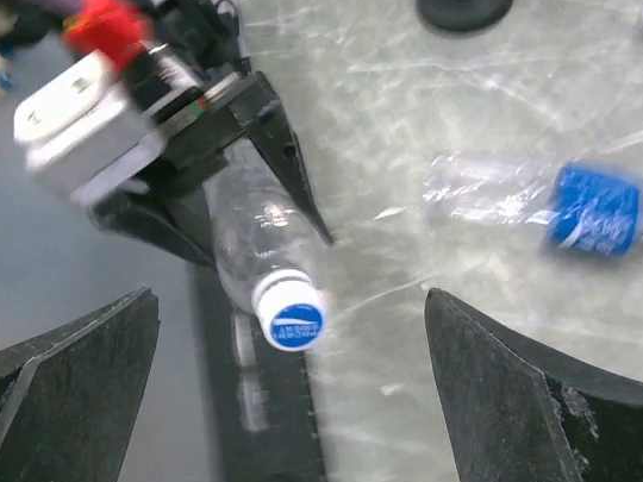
Q1. Depth reading at the spot at pixel 22,389, in meters? Use a full sentence.
A1. The spot at pixel 22,389 lies at roughly 0.078 m from the camera.

Q2. Point to a blue-label bottle. It may not be in the frame, in which case answer "not visible".
A2. 561,207

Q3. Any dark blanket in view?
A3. no

